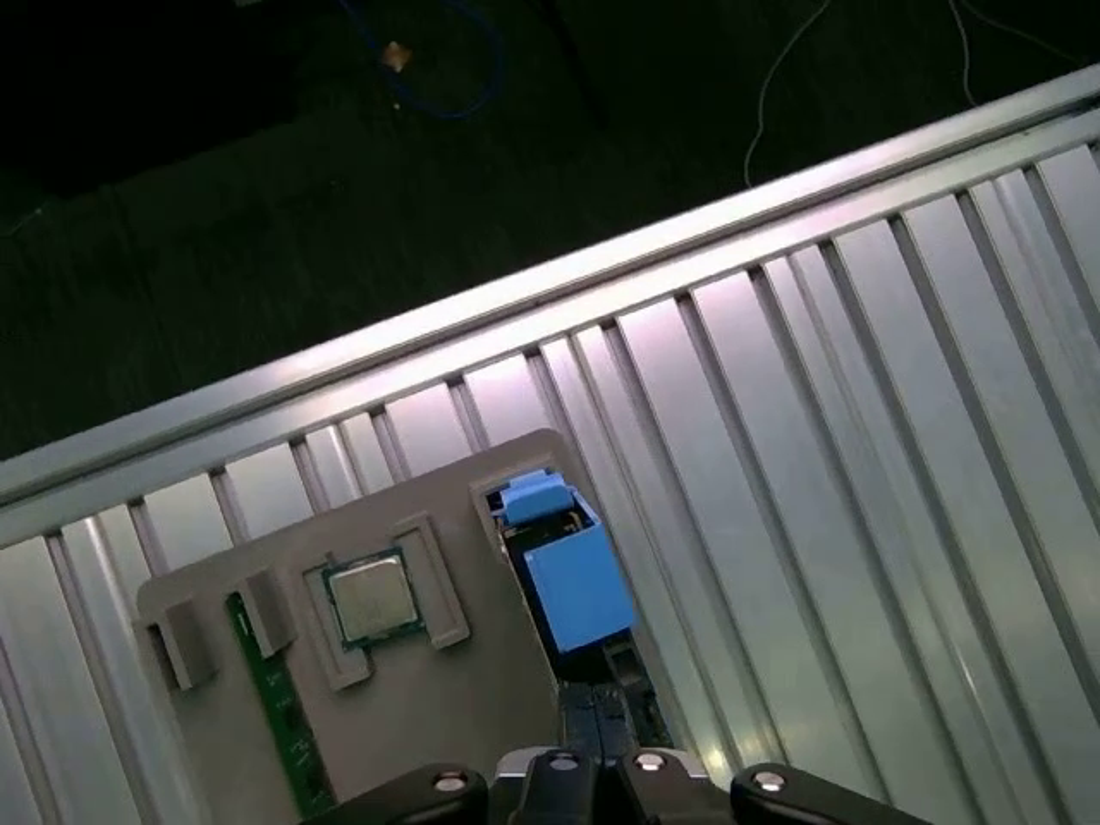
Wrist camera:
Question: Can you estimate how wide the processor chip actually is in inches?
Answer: 1.3

